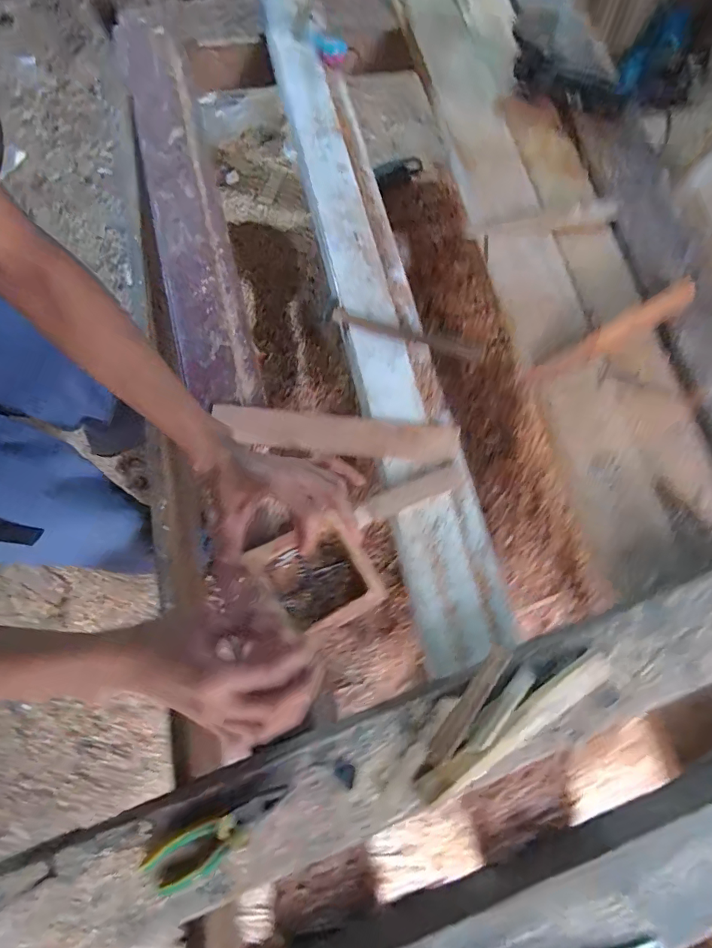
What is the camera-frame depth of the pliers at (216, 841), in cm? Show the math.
Edges: (141, 870), (287, 789)
Physical span across the view: about 18.5 cm
Apparent span = sqrt((287 - 141)^2 + (870 - 789)^2) = 167 px
Focal length: about 450 px
Distance from the camera = focal length * physical span / apparent span = 450 * 18.5 / 167 = 49.9 cm
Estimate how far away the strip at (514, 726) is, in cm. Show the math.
Edges: (421, 800), (607, 659)
Physical span across the view: about 27.9 cm
Apparent span = sqrt((607 - 421)^2 + (800 - 659)^2) = 233 px
Distance from the camera = focal length * physical span / apparent span = 450 * 27.9 / 233 = 53.9 cm
